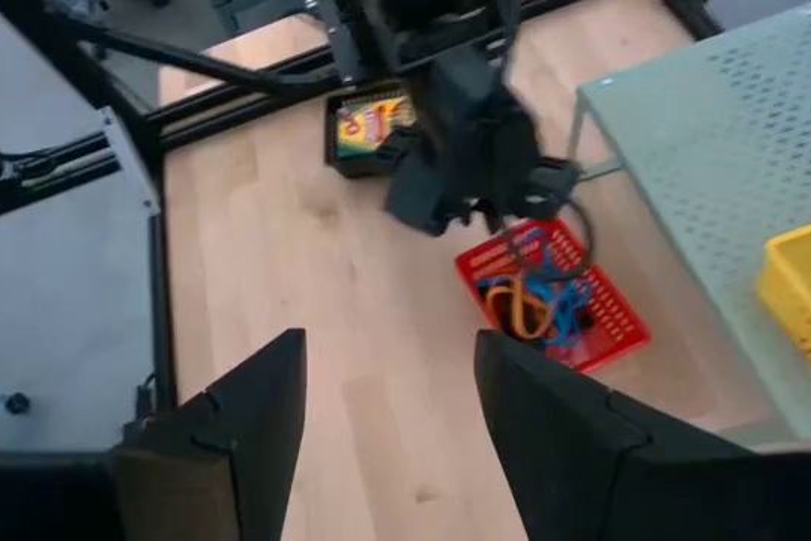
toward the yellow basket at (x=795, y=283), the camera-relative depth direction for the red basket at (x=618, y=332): closer
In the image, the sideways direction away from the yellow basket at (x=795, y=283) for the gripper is left.
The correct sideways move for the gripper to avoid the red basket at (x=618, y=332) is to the left.
